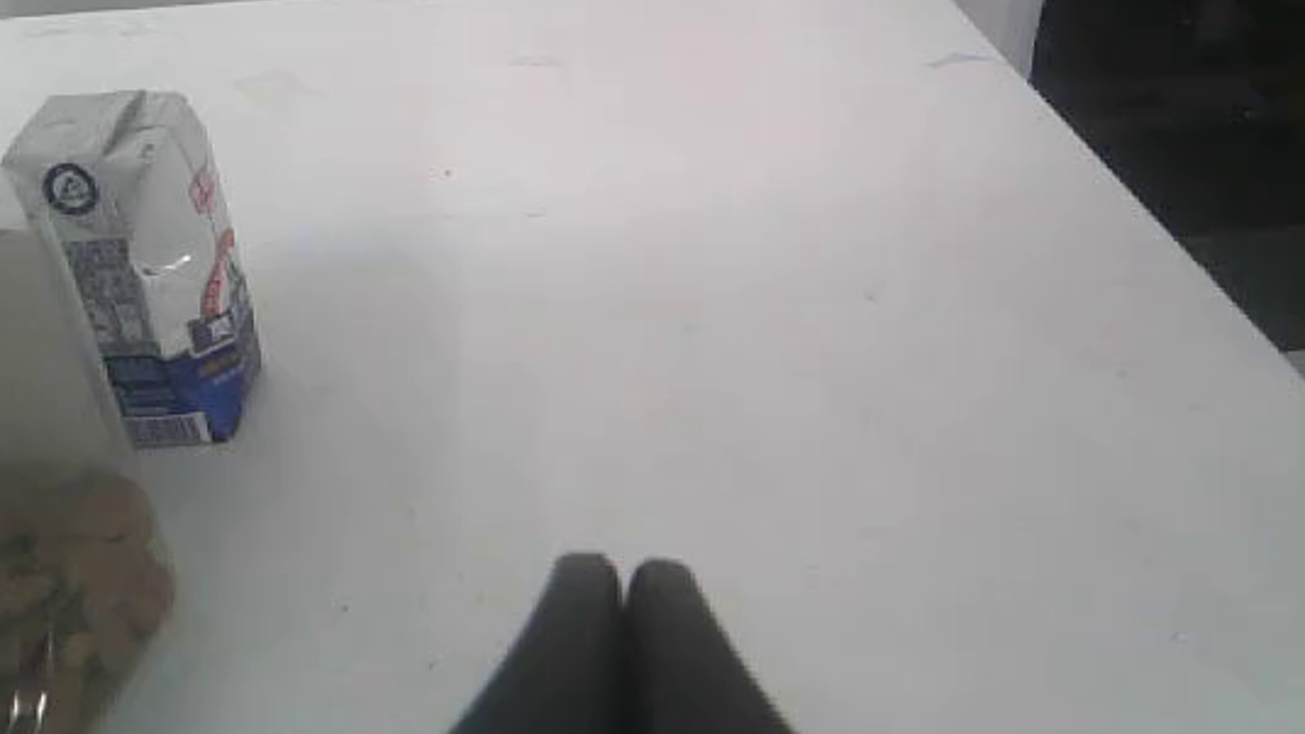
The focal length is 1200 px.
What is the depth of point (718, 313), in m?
0.424
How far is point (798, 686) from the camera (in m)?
0.295
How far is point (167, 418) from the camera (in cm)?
37.5
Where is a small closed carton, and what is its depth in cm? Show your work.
Pixel: (145, 269)
Edge pixels: (81, 95), (231, 437)
Apparent size = sqrt((231 - 81)^2 + (437 - 95)^2) = 373 px
Real size: about 11.2 cm
Depth = focal length * real size / apparent size = 1200 * 11.2 / 373 = 36.0 cm
